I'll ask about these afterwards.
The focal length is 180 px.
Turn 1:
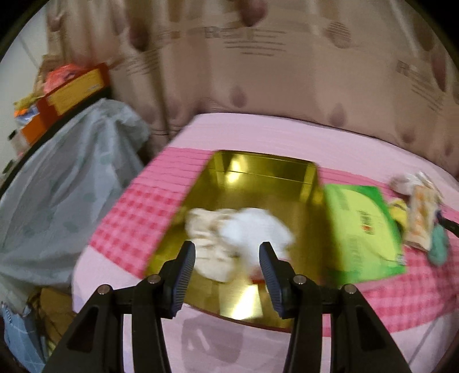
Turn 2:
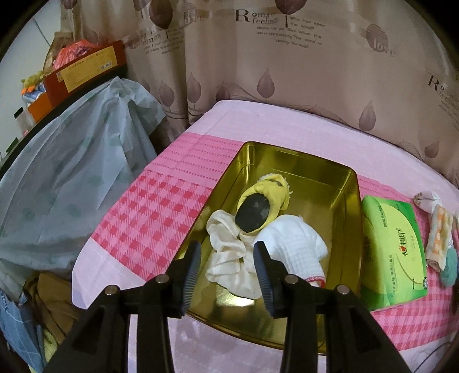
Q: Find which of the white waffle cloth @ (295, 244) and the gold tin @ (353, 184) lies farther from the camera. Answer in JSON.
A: {"result": "gold tin"}
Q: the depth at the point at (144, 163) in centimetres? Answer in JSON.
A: {"result_cm": 74.2}
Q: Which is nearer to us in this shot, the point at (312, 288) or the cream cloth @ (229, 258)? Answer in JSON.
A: {"result": "point at (312, 288)"}
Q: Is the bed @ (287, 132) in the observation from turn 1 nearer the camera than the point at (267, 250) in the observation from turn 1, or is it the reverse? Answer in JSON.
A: {"result": "point at (267, 250) in the observation from turn 1"}
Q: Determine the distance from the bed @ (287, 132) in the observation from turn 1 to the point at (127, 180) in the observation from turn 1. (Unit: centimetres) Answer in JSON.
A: {"result_cm": 67.9}
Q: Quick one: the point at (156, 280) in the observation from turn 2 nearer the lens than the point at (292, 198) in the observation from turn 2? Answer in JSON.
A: {"result": true}
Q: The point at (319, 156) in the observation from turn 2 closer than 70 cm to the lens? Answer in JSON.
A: {"result": true}
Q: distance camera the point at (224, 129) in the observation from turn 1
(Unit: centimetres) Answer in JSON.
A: {"result_cm": 44.6}
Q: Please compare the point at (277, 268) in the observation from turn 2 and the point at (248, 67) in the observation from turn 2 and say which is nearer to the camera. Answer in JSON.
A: {"result": "point at (277, 268) in the observation from turn 2"}
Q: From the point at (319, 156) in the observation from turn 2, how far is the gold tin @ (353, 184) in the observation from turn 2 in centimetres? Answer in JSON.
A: {"result_cm": 11.9}
